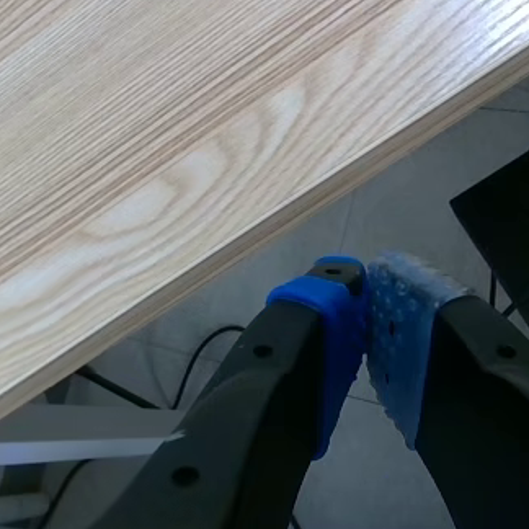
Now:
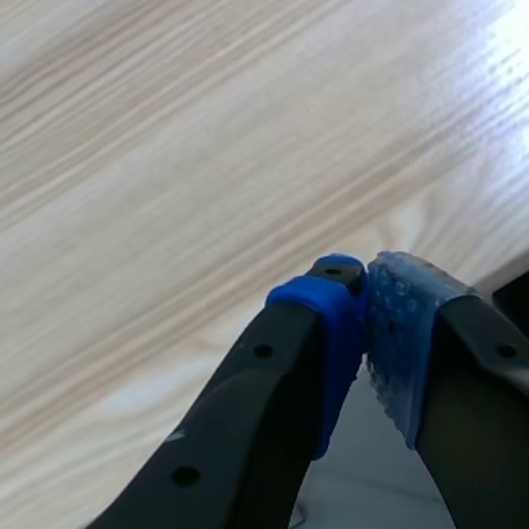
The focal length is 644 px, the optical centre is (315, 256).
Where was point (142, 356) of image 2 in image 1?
[30, 250]
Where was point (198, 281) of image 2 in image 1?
[83, 174]
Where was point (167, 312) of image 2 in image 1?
[54, 206]
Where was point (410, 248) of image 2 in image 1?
[285, 133]
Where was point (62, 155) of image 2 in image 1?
out of view
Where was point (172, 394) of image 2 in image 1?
[56, 286]
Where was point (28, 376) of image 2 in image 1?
out of view
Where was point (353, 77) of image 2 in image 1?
out of view
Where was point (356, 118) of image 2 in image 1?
out of view
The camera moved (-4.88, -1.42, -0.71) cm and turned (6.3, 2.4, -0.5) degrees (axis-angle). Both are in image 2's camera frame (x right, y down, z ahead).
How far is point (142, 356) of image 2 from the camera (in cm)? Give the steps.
Same point in image 1: (30, 250)
Lens distortion: small
Corrected for the turn = (30, 250) rotated by (-6.3, -2.4, 0.5) degrees = (-5, 319)
Disparity in x = -5 − 142 = -147 px
Pixels from centre = -5 − 315 = -320 px
Depth = (focal length × move right − pixels from centre × move ahead) / disparity = (644 × (-4.88) − (-320) × (-0.71)) / (-147) = (-3142.72 − 227.2) / (-147) = -3369.92 / (-147) = 22.9 cm
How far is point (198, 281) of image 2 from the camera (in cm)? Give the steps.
Same point in image 1: (83, 174)
Lens distortion: small
Corrected for the turn = (83, 174) rotated by (-6.3, -2.4, 0.5) degrees = (54, 242)
Disparity in x = 54 − 198 = -144 px
Pixels from centre = 54 − 315 = -261 px
Depth = (focal length × move right − pixels from centre × move ahead) / disparity = (644 × (-4.88) − (-261) × (-0.71)) / (-144) = (-3142.72 − 185.31) / (-144) = -3328.03 / (-144) = 23.1 cm
